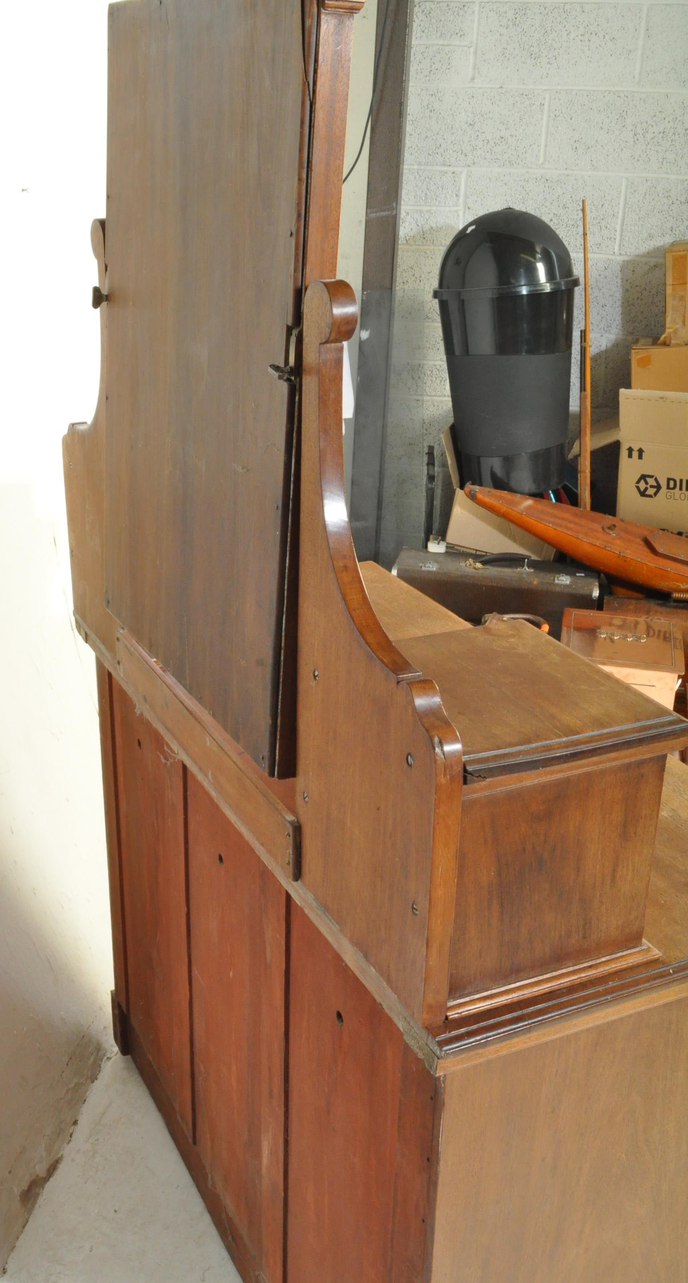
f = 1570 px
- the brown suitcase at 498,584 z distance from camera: 13 feet
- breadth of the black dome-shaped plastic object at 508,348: 1 foot
